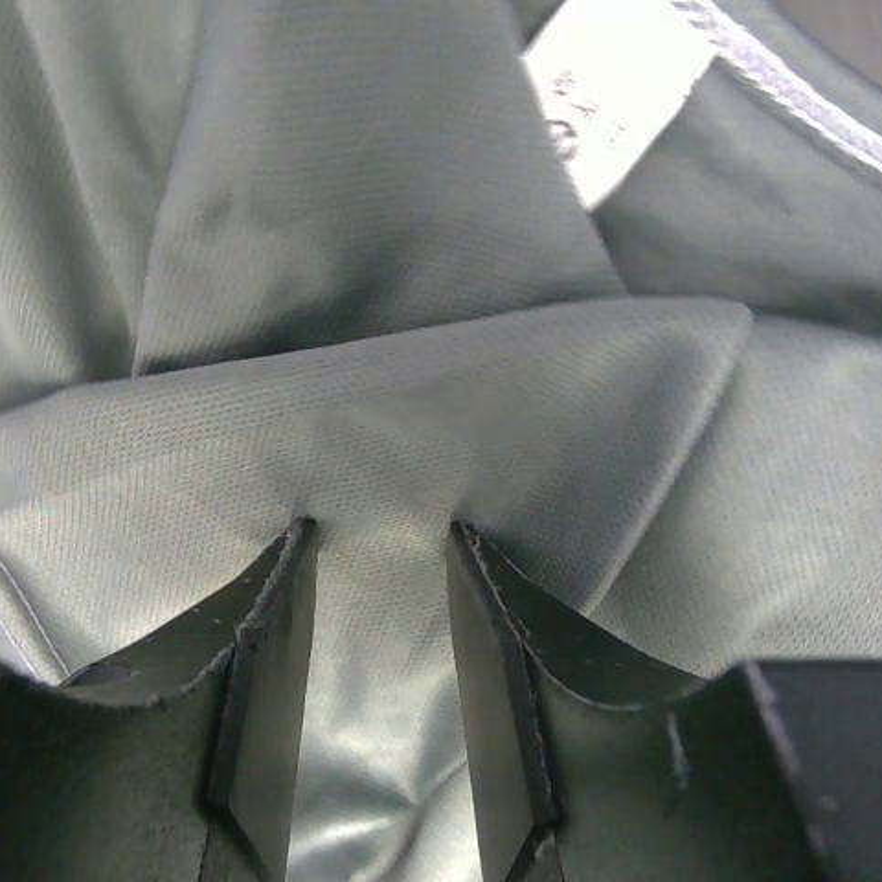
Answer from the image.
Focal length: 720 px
Q: Which side edge of the image, left or right, would the small white tag at 614,65 reach if pushed sideways along the longest route out?
A: Left.
Q: Which side of the frame should the arm head for if it wants to avoid the grey cloth at 219,271: left or right?
A: Right.
Q: Would turning the camera left reduce the error in centring the grey cloth at 219,271?
A: Yes.
